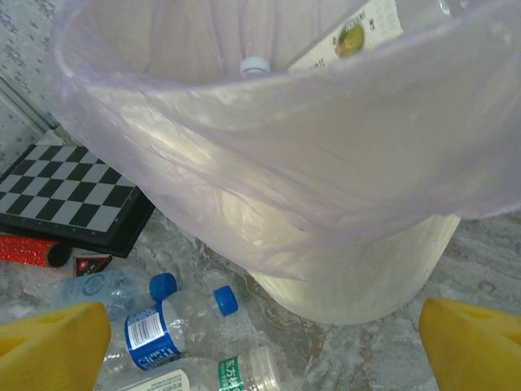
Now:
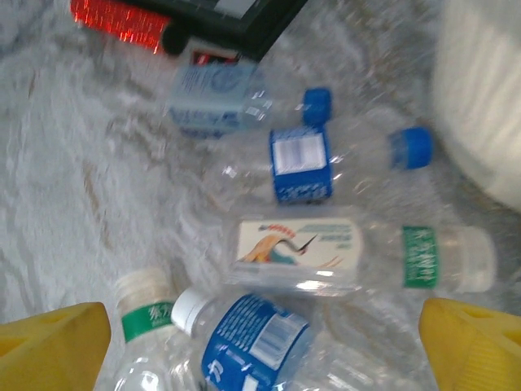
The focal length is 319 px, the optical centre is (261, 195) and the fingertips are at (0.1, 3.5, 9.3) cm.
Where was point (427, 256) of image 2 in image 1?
[233, 378]
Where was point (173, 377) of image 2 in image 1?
out of view
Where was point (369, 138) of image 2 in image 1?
[195, 302]
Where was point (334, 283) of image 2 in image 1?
out of view
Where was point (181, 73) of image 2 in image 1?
[61, 286]
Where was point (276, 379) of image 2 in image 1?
out of view
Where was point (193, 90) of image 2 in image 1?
[69, 297]
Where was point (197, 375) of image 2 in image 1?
out of view
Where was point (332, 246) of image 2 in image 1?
out of view
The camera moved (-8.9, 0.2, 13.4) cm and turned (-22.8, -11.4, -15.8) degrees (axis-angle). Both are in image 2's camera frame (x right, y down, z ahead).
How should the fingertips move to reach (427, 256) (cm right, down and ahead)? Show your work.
Same point in image 1: (233, 378)
Lens distortion: small
With the camera's turn undone = (233, 378) rotated by (22.8, 11.4, 15.8) degrees = (270, 231)
Disparity in x = 270 − 427 = -157 px
Pixels from centre = 270 − 261 = 9 px
Depth = (focal length × move right − pixels from centre × move ahead) ÷ disparity = (319 × (-8.9) − 9 × 13.4) ÷ (-157) = (-2839.1 − 120.6) ÷ (-157) = -2959.7 ÷ (-157) = 18.9 cm
Right of the camera = (x − centre x) × depth ÷ focal length = (427 − 261) × 18.9 ÷ 319 = 9.8 cm
Down from the camera = (y − centre y) × depth ÷ focal length = (256 − 195) × 18.9 ÷ 319 = 3.6 cm
From the fingertips = (right, down, depth) − fingertips = (9.8, 3.6, 18.9) − (0.1, 3.5, 9.3) = (9.7, 0.1, 9.6) cm
Between the fingers? no
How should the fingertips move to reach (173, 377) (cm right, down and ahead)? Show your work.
Same point in image 1: out of view, so can't triangulate
Estimated depth ≈ 22.2 cm
Right of the camera ≈ -6.2 cm
Down from the camera ≈ 12.8 cm
From the fingertips = (right, down, depth) − fingertips = (-6.2, 12.8, 22.2) − (0.1, 3.5, 9.3) = (-6.3, 9.3, 12.9) cm
Between the fingers? no
